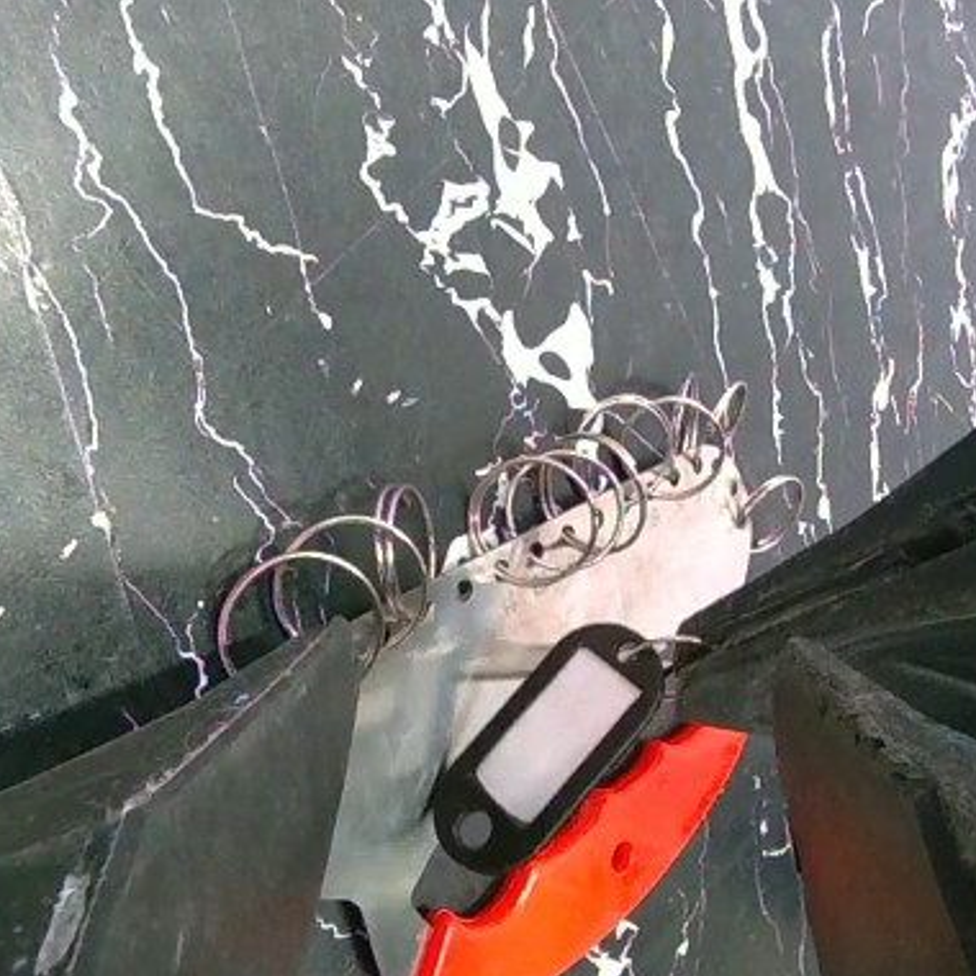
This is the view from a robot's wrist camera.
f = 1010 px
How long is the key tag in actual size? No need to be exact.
Somewhere around 2 inches.
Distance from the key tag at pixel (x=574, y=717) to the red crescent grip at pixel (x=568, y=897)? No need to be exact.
About 2 inches, straight-line.
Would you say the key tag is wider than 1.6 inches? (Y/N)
N.
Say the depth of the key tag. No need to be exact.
7 inches or so.
